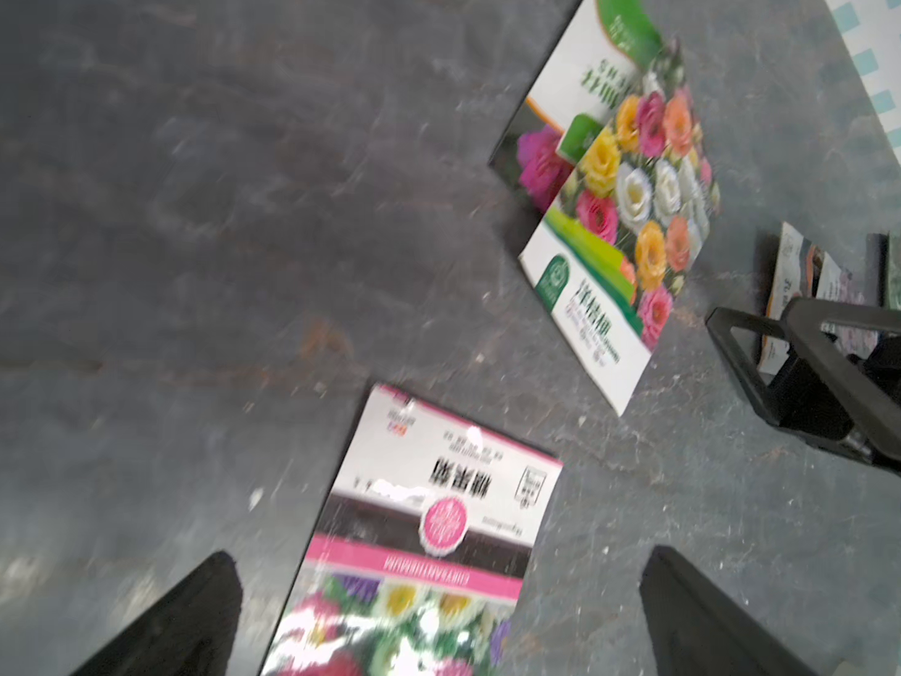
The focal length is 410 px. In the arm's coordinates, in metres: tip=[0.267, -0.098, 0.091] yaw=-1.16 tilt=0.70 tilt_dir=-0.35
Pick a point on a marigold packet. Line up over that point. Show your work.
Marigold packet: pixel (386, 652)
Where the gripper would land: (340, 484)
Offset right in the picture ≈ 0.020 m
Offset up in the picture ≈ -0.070 m
Picture right, in the arm's axes = (cos(yaw), sin(yaw)) = (cos(-1.16), sin(-1.16)) = (0.399, -0.917)
Picture up, in the arm's axes = (-sin(yaw), cos(yaw)) = (0.917, 0.399)
Move = offset right × picture right + offset up × picture up = 0.020 × (0.399, -0.917) + (-0.070) × (0.917, 0.399) = (-0.056, -0.046) m
New position = tip + move = (0.267, -0.098) + (-0.056, -0.046) = (0.211, -0.144) m
Length of the move = √((-0.056)² + (-0.046)²) = 0.072 m
Already lined up (within 0.02 m)? 0.072 ≥ 0.02, so no
